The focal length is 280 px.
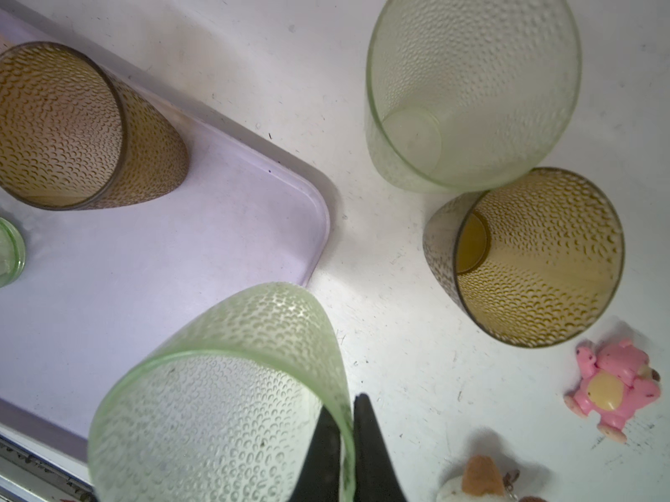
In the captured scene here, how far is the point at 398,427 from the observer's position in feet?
0.774

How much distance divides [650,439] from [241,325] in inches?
13.86

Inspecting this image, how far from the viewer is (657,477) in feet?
0.760

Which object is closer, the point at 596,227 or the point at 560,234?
the point at 596,227

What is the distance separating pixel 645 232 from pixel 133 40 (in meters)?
0.411

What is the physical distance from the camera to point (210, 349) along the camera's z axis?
75 mm

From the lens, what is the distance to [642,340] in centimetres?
21.9

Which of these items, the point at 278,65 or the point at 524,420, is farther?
the point at 524,420

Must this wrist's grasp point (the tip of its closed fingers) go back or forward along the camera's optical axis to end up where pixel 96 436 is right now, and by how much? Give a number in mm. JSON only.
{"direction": "back", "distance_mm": 17}

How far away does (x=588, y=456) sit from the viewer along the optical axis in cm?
23.2

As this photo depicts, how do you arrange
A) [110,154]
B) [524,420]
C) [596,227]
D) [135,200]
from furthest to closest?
[524,420], [110,154], [135,200], [596,227]

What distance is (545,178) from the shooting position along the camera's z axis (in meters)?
0.124

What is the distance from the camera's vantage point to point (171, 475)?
9.7cm

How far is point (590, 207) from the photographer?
0.407 ft

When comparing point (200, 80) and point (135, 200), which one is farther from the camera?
point (200, 80)

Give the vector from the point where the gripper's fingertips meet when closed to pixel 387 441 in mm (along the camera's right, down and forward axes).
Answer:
(41, 101, 143)

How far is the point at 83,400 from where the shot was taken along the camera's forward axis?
240 millimetres

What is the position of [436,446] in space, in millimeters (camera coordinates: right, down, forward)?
(87, 155, 236)

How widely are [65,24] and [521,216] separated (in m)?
0.342

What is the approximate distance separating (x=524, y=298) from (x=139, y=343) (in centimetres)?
27.9

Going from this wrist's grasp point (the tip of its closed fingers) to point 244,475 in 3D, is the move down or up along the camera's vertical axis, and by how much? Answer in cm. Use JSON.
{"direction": "down", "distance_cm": 3.0}

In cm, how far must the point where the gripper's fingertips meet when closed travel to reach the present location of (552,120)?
12.6

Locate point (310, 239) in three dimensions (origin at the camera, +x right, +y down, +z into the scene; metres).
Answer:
(-0.018, -0.008, 0.218)

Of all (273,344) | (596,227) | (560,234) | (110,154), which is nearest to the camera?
(273,344)

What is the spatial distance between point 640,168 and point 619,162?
17mm

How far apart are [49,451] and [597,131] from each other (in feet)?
1.628

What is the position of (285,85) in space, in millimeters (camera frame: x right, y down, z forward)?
(-36, -114, 208)
